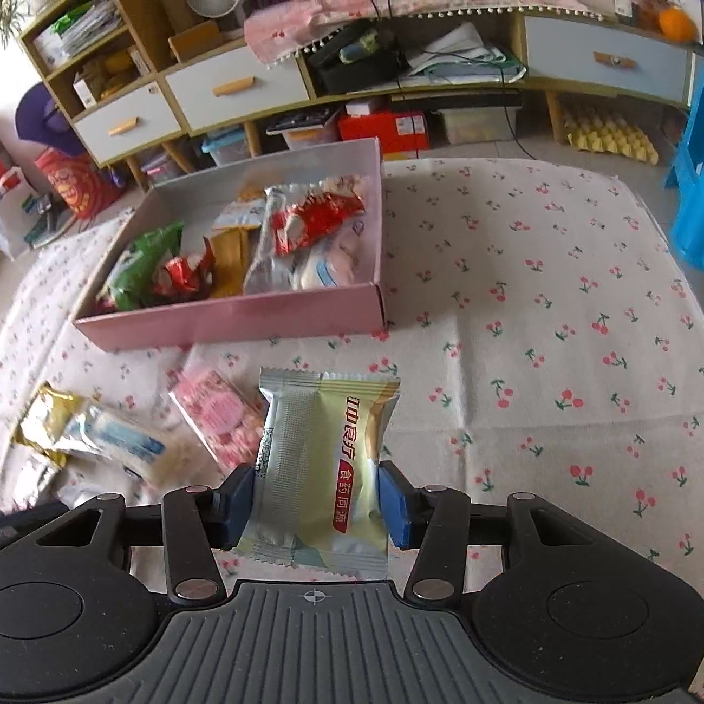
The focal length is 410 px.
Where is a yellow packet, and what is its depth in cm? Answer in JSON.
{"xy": [316, 514], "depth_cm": 12.3}
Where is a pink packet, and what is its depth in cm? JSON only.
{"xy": [226, 424], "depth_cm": 22.8}
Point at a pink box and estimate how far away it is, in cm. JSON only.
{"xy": [193, 199], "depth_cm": 40.1}
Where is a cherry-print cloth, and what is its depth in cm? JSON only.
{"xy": [548, 343], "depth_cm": 22.5}
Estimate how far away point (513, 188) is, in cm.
30.8
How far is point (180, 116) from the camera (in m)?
0.936
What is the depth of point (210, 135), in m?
1.034
